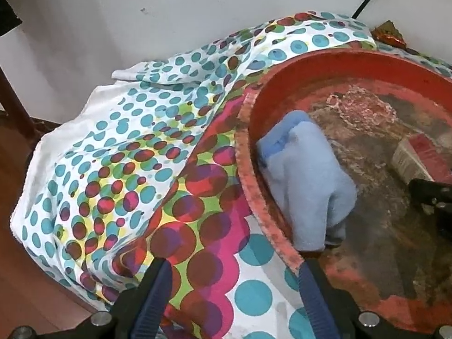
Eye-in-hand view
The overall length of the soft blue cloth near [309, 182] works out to 10.0 centimeters.
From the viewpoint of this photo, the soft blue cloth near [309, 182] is 16.8 centimeters away.
